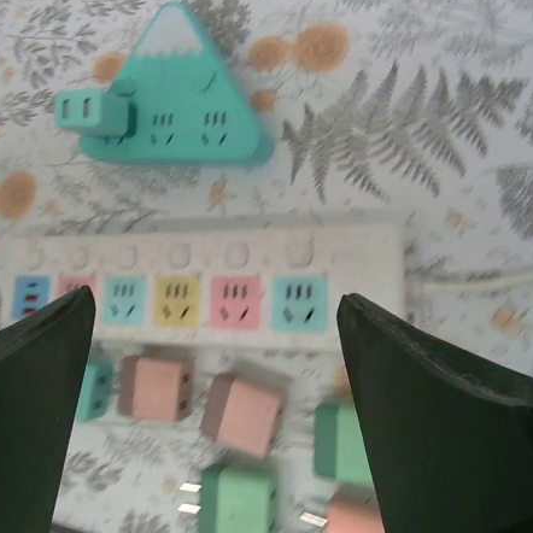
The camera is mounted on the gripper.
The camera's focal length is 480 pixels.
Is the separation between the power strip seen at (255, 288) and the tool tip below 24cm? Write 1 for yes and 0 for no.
1
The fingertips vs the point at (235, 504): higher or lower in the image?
In the image, the fingertips appear higher than the point at (235, 504).
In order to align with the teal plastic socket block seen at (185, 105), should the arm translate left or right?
Left, judging by the image.
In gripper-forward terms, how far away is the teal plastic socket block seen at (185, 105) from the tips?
That'd be 8.4in.
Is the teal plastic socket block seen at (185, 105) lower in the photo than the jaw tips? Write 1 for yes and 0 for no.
0.
